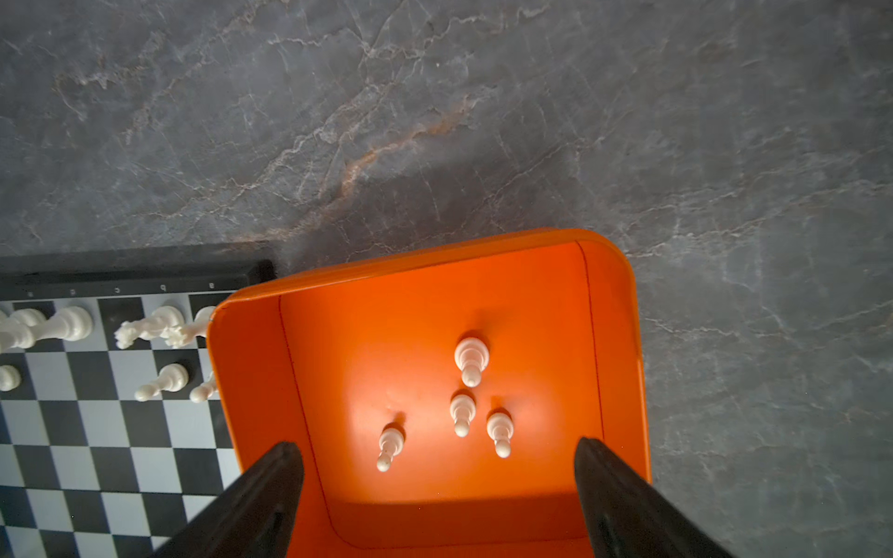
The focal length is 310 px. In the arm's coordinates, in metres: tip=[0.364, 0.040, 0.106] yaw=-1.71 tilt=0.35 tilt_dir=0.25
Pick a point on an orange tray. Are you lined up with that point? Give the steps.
Orange tray: at (251, 386)
Where the gripper would land: (454, 348)
Gap right in the picture ≈ -0.101 m
Gap up in the picture ≈ -0.011 m
Picture right, in the arm's axes = (cos(yaw), sin(yaw)) = (cos(-1.71), sin(-1.71)) = (-0.139, -0.990)
Picture up, in the arm's axes = (-sin(yaw), cos(yaw)) = (0.990, -0.139)
Move = gap right * picture right + gap up * picture up = -0.101 * (-0.139, -0.990) + (-0.011) * (0.990, -0.139) = (0.003, 0.102) m
Goal = tip + move = (0.364, 0.040) + (0.003, 0.102) = (0.367, 0.142) m
Length of the move = sqrt(0.003^2 + 0.102^2) = 0.102 m
Lined up (within 0.02 m)? 0.102 >= 0.02, so no
